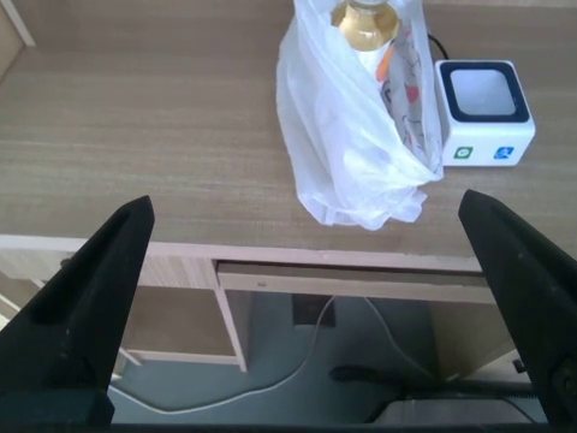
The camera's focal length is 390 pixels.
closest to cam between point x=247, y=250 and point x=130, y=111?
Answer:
point x=247, y=250
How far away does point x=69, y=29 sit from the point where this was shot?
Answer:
about 57.7 cm
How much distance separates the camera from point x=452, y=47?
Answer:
about 59.2 cm
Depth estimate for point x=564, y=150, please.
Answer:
about 48.2 cm
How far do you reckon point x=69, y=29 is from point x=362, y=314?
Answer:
about 88.1 cm
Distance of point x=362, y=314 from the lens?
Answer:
about 104.9 cm
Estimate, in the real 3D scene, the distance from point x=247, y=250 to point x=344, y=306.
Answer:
about 73.2 cm
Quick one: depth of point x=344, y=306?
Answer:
about 106.2 cm
